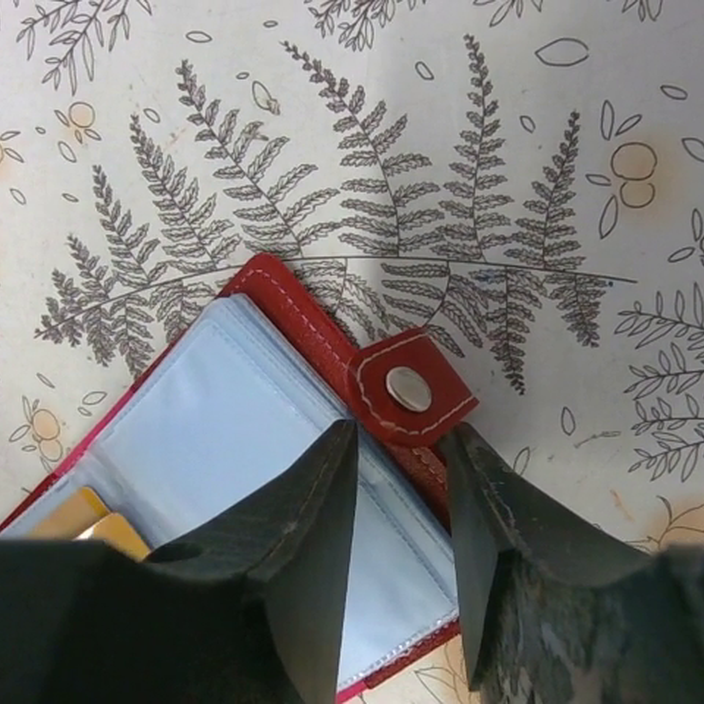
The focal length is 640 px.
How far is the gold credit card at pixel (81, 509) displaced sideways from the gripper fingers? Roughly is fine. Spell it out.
left by nine centimetres
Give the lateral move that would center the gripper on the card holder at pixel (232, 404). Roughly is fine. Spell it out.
left by four centimetres
